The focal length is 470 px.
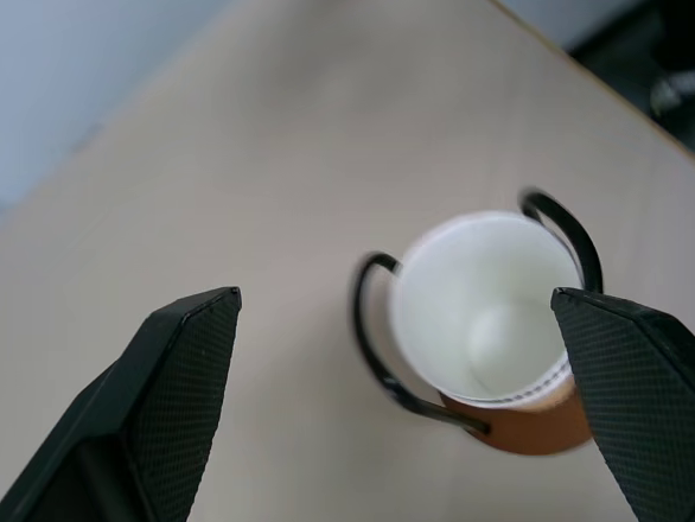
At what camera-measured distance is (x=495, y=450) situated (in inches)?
9.82

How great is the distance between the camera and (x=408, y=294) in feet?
0.699

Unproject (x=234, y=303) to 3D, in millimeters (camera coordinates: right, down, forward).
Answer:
(-24, 9, 98)

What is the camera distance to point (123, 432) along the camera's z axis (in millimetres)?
57

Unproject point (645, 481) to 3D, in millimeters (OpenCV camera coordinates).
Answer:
(47, 35, 72)

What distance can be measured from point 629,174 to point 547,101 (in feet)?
0.249

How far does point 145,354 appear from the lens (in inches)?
2.67

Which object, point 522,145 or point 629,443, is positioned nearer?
point 629,443

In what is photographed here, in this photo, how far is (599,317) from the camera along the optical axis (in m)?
0.086

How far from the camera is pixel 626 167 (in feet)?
0.881

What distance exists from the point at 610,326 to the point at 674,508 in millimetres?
29

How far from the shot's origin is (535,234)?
0.185 metres

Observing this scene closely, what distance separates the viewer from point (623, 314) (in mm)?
79

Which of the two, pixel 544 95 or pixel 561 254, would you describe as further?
pixel 544 95

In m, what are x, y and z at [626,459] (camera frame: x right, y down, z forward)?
(0.047, 0.034, 0.078)

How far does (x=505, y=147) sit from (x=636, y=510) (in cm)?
26.9

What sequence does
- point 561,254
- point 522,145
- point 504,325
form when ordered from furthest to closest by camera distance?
point 522,145, point 504,325, point 561,254

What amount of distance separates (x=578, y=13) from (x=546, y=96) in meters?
0.792

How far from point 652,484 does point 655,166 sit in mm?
245

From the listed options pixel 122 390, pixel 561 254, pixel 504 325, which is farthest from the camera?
pixel 504 325

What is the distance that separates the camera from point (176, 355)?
0.228 feet

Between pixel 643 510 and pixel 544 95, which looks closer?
pixel 643 510
